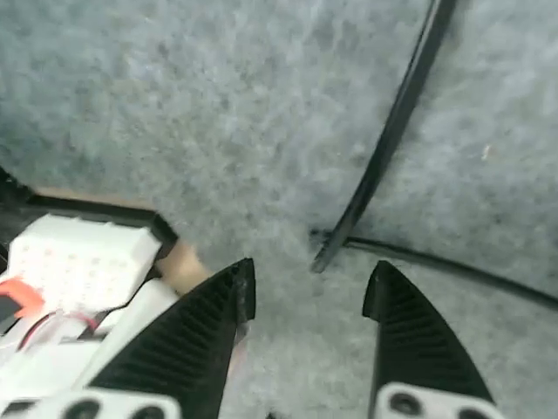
What's the depth of the point at [205, 90] in this frame? I need it in cm. Tell me briefly.
The camera is 13.4 cm from the point at [205, 90].
which one closer to camera, the point at [296, 38] or the point at [486, 311]? Tell me briefly.
The point at [296, 38] is closest.
How far off is the point at [529, 387] from whoever took this picture? I need it in cm. Tell me briefly.
That's 17.6 cm.
